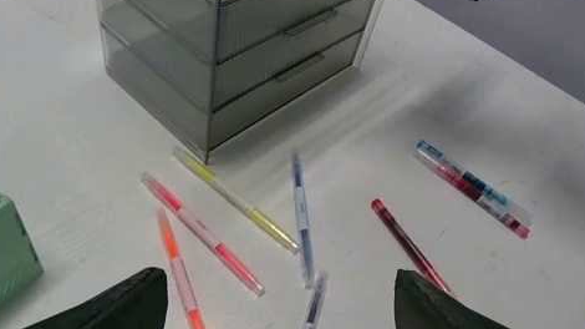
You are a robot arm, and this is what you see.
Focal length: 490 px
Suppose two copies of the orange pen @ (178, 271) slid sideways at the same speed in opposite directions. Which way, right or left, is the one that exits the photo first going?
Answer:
Left.
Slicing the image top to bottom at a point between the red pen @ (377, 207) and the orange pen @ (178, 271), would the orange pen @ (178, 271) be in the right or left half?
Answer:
Left.
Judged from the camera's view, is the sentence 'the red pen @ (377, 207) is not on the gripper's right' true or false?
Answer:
False.
